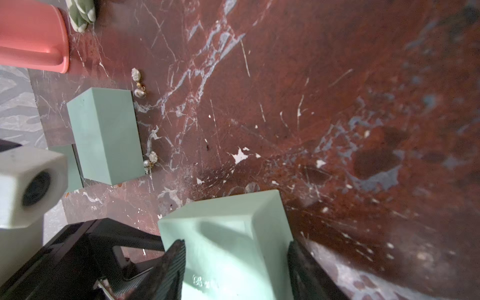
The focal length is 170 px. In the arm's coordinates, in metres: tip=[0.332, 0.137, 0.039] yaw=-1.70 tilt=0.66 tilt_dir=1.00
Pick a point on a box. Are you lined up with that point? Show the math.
Box: pixel (228, 234)
Going straight down, the gripper lands at: (235, 247)
Error right in the image ~ -0.001 m
Error up in the image ~ 0.010 m
Image right, in the arm's axes = (cos(yaw), sin(yaw)) = (cos(-1.70), sin(-1.70)) = (-0.129, -0.992)
Image up, in the arm's axes = (-sin(yaw), cos(yaw)) = (0.992, -0.129)
Move = error right * image right + error up * image up = -0.001 * (-0.129, -0.992) + 0.010 * (0.992, -0.129) = (0.010, 0.000) m
New position = tip + move = (0.332, 0.137) + (0.010, 0.000) = (0.342, 0.137) m
Distance to move = sqrt(0.010**2 + 0.000**2) = 0.010 m
Lined up (within 0.02 m)? 0.010 < 0.02, so yes
